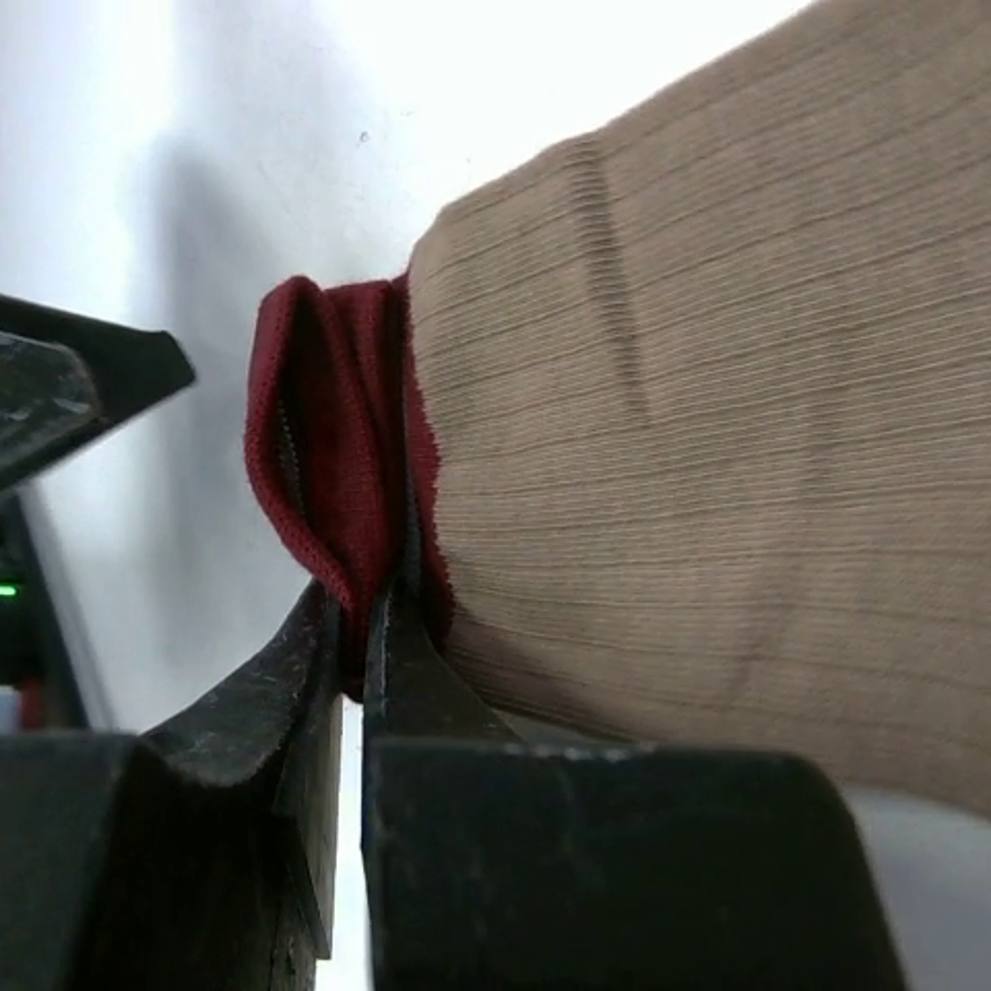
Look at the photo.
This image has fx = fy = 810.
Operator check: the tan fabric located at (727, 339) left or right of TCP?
To grasp the tan fabric, the jaws have to slide right.
